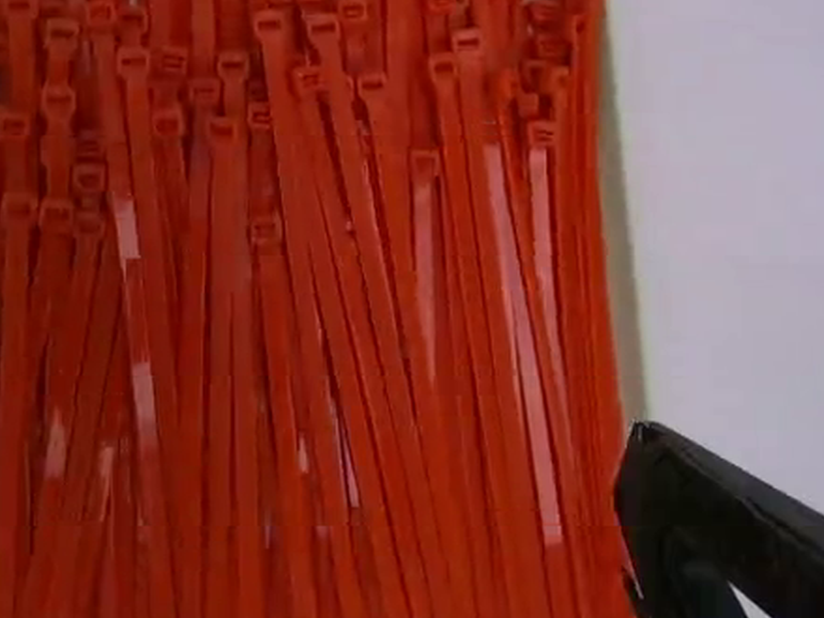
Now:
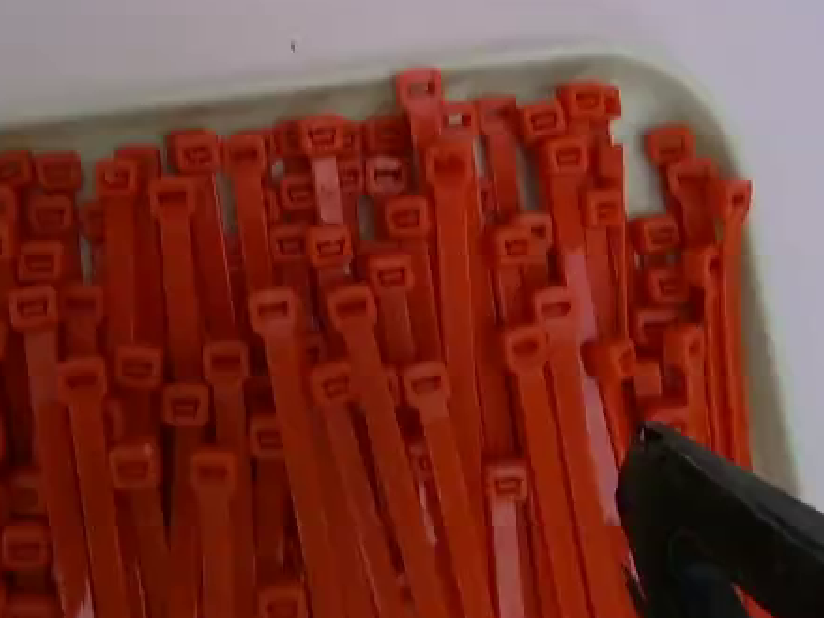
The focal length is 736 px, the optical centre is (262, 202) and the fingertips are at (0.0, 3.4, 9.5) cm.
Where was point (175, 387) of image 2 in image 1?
[197, 80]
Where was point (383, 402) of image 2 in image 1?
[342, 95]
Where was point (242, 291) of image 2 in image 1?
[246, 20]
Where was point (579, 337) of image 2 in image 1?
[482, 68]
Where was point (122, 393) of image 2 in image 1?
[161, 77]
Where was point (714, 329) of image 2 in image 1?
[577, 73]
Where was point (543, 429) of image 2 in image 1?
[453, 129]
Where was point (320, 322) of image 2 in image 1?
[300, 45]
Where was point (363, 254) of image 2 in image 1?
out of view
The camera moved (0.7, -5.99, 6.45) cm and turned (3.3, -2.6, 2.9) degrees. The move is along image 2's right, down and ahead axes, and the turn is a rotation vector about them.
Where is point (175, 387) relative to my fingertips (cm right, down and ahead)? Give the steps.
Match in image 1: (197, 80)
Lens distortion: small
Without the rotation = (197, 80) rotated by (-3.3, 2.6, -2.9) degrees = (226, 126)
Shift in y = 126 - 387 = -261 px
Pixels from centre = 126 - 202 = -76 px
Depth = (focal length * move down - pixels from centre * move ahead) / shift = (736 * (-5.99) - (-76) * 6.45) / (-261) = (-4408.64 - (-490.2)) / (-261) = -3918.44 / (-261) = 15.0 cm
Right of the camera = (x - centre x) * depth / focal length = (175 - 262) * 15.0 / 736 = -1.8 cm
Down from the camera = (y - centre y) * depth / focal length = (387 - 202) * 15.0 / 736 = 3.8 cm
From the fingertips = (right, down, depth) - fingertips = (-1.8, 3.8, 15.0) - (0.0, 3.4, 9.5) = (-1.8, 0.4, 5.5) cm
Between the fingers? no
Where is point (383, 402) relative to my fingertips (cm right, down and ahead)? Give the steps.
Match in image 1: (342, 95)
Lens distortion: small
Without the rotation = (342, 95) rotated by (-3.3, 2.6, -2.9) degrees = (371, 133)
Shift in y = 133 - 402 = -269 px
Pixels from centre = 133 - 202 = -69 px
Depth = (focal length * move down - pixels from centre * move ahead) / shift = (736 * (-5.99) - (-69) * 6.45) / (-269) = (-4408.64 - (-445.05)) / (-269) = -3963.59 / (-269) = 14.7 cm
Right of the camera = (x - centre x) * depth / focal length = (383 - 262) * 14.7 / 736 = 2.4 cm
Down from the camera = (y - centre y) * depth / focal length = (402 - 202) * 14.7 / 736 = 4.0 cm
From the fingertips = (right, down, depth) - fingertips = (2.4, 4.0, 14.7) - (0.0, 3.4, 9.5) = (2.4, 0.6, 5.2) cm
Between the fingers? no
